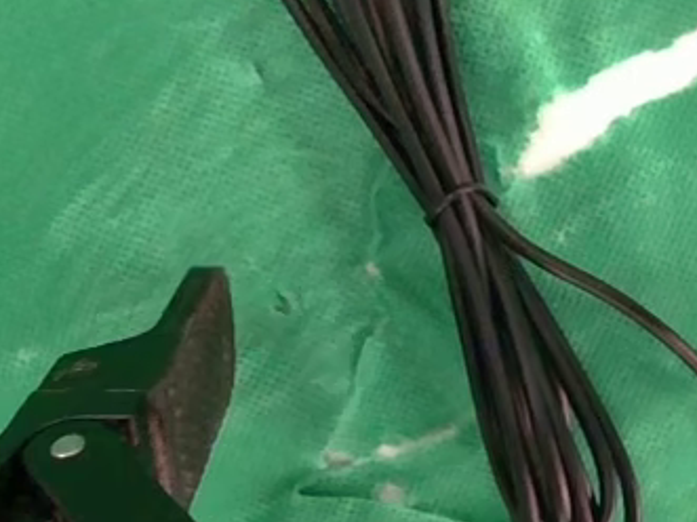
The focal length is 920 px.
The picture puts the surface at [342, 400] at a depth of 6.8 inches.
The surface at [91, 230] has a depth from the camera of 6.8 inches.
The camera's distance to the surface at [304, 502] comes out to 6.9 inches.
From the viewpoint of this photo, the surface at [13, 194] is 6.8 inches away.
